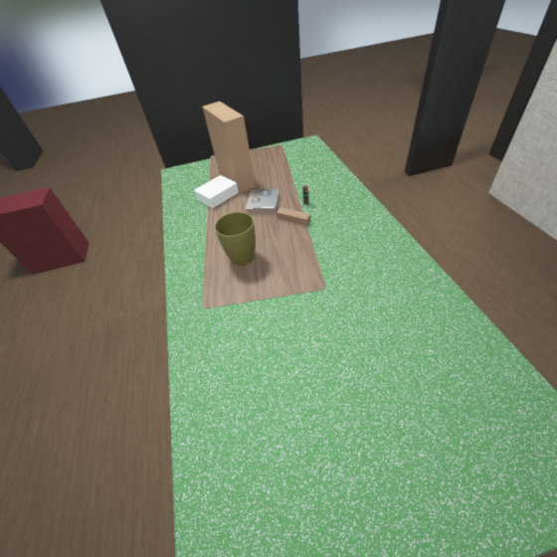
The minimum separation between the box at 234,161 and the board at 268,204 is 3.3 centimetres.
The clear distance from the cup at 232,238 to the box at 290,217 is 11.7 centimetres.
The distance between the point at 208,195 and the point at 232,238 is 27.5 centimetres.
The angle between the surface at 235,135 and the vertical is 0°.
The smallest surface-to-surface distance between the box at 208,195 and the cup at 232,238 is 18.3 centimetres.
